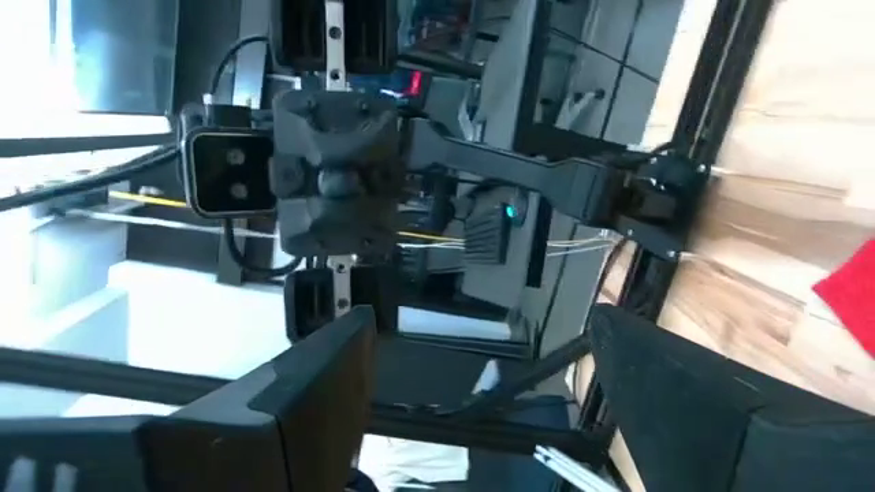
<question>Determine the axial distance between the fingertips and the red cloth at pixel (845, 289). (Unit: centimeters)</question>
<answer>I'd say 22 centimeters.</answer>
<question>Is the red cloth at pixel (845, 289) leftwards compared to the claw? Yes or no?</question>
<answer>No.</answer>
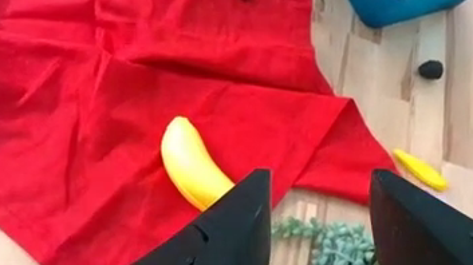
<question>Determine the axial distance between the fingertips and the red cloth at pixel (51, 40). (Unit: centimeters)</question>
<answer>I'd say 28 centimeters.</answer>
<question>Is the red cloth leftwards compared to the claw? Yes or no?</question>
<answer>Yes.</answer>
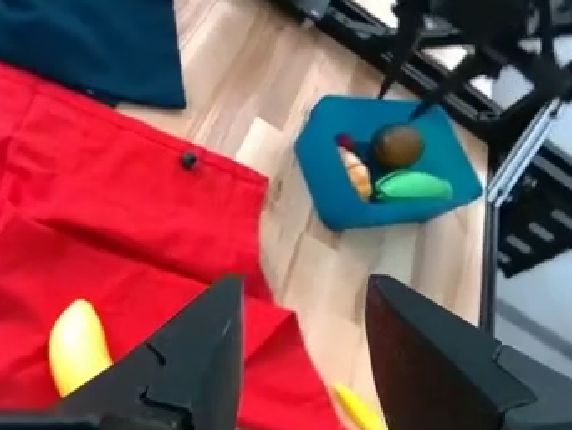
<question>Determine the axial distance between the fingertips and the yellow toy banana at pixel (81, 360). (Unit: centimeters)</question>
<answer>I'd say 20 centimeters.</answer>
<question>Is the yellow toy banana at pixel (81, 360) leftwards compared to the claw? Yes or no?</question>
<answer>Yes.</answer>
